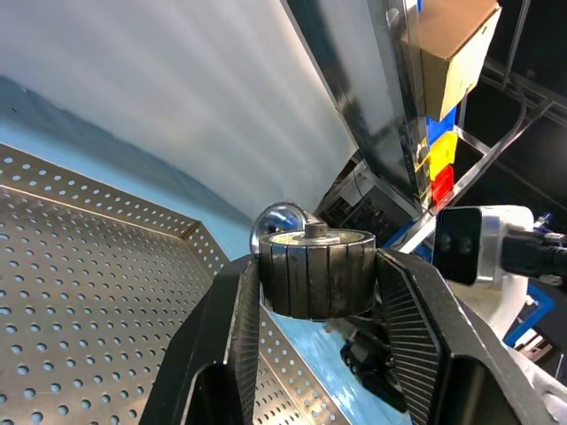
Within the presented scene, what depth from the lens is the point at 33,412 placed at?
0.200 meters

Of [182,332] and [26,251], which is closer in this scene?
[182,332]

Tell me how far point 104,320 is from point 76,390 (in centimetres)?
6.6

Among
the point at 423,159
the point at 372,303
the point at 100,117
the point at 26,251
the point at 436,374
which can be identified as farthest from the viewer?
the point at 423,159

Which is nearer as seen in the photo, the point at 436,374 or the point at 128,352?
the point at 436,374

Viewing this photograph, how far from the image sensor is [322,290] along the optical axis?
9.2cm

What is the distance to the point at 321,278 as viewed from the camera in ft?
0.301

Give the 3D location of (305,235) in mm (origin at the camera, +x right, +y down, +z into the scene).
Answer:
(8, 6, 109)

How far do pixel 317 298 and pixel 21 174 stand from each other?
34.2 centimetres

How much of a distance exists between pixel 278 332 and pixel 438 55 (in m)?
0.449

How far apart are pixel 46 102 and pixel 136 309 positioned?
374 millimetres

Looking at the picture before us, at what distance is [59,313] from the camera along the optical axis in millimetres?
261

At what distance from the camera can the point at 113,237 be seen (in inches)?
14.81

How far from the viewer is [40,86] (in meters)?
0.493

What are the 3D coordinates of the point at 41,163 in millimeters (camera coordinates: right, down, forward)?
(-221, -50, 320)

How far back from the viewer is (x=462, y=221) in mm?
177

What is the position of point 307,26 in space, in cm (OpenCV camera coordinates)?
(5.4, -36.1, 64.7)

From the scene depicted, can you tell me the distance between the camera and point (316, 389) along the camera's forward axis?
15.68 inches

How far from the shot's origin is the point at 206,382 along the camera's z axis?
0.061m

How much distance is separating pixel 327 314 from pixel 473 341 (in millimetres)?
39

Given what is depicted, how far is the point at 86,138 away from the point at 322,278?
0.535 metres

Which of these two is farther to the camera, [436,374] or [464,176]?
[464,176]

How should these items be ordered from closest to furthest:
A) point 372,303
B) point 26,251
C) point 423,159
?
point 372,303
point 26,251
point 423,159
